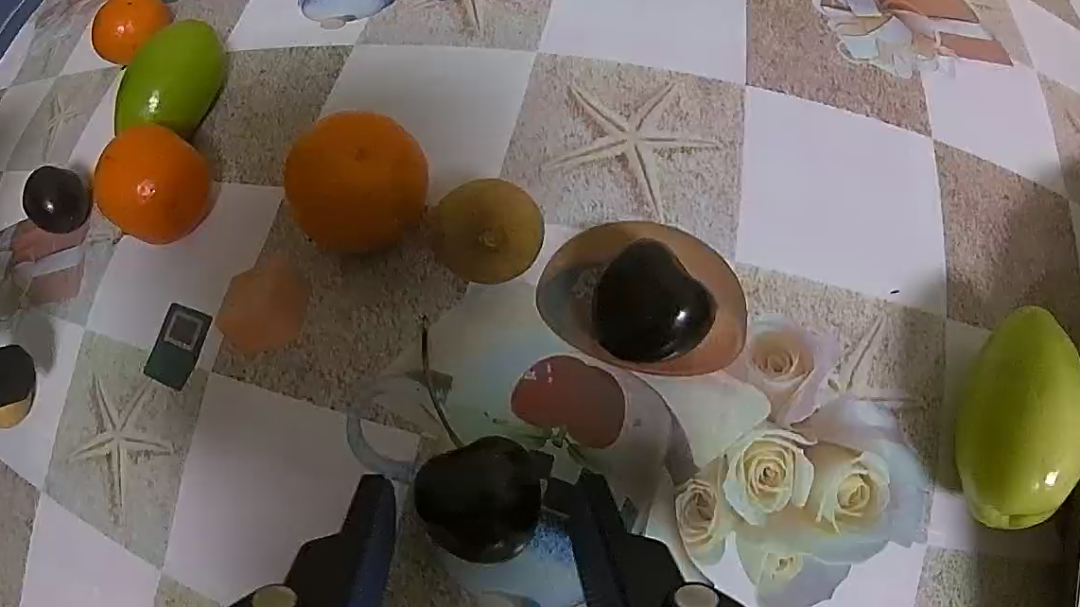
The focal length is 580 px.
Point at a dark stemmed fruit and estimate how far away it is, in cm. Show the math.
Position in the image: (650, 313)
Edge pixels: (606, 265), (686, 352)
Size in the image = √((686 − 606)² + (352 − 265)²) = 118 px
Physical size ≈ 2.6 cm
Depth = focal length × physical size / size in the image = 580 × 2.6 / 118 = 12.8 cm
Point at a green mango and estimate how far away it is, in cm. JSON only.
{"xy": [172, 83], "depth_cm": 16.5}
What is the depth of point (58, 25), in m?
0.26
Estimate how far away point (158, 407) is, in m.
0.16
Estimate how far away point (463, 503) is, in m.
0.12
